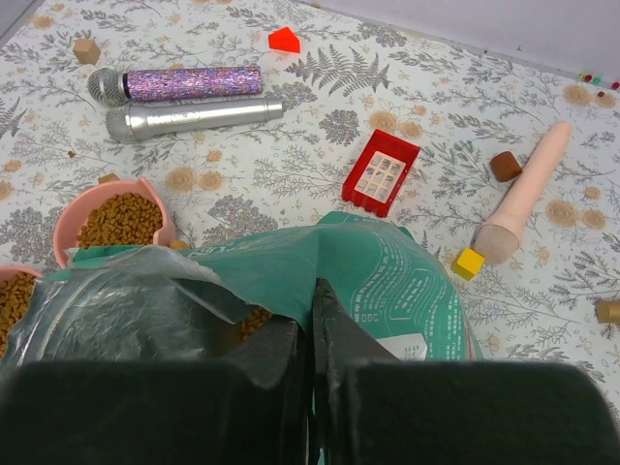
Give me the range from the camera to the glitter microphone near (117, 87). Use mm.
Somewhere near 567 millimeters.
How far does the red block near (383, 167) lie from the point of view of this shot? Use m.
0.559 meters, roughly.
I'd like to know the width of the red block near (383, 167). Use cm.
Probably around 6.6 centimeters.
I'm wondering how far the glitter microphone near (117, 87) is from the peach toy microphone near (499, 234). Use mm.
Around 528 millimeters.
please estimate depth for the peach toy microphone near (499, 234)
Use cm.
Looks like 47.8 centimeters.
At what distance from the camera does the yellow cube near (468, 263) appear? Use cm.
It's 48.2 centimeters away.
